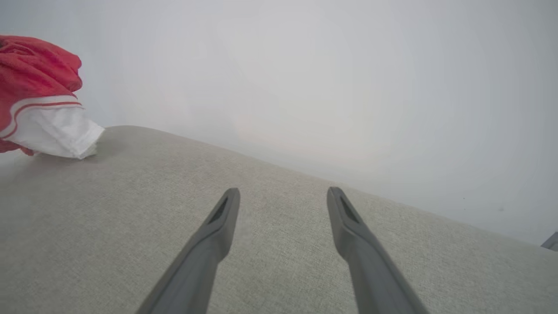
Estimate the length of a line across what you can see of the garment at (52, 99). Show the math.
Physical size ≈ 17.9 cm
Edge pixels: (52, 43), (52, 155)
Size in pixels = 155 − 43 = 112 px
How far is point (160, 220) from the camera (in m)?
0.262
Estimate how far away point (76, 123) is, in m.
0.350
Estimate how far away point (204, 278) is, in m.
0.068
